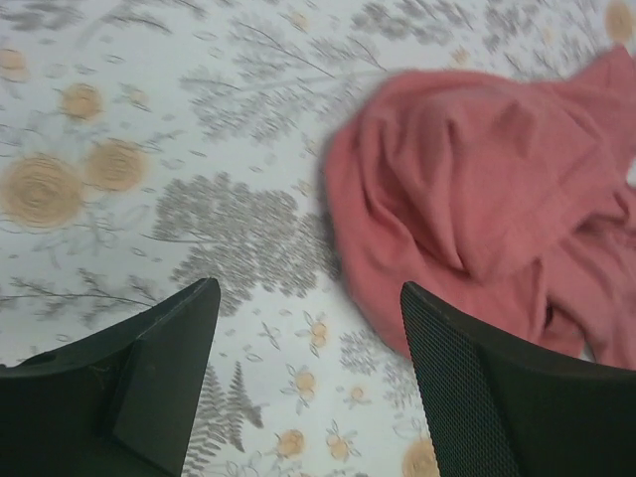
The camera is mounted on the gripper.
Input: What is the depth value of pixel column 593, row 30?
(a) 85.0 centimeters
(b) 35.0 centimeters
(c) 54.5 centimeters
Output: b
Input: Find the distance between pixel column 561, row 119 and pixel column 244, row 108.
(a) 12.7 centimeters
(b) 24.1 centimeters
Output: b
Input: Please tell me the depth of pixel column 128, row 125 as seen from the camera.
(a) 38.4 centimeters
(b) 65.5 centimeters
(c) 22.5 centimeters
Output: c
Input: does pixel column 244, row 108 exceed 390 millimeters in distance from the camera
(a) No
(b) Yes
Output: a
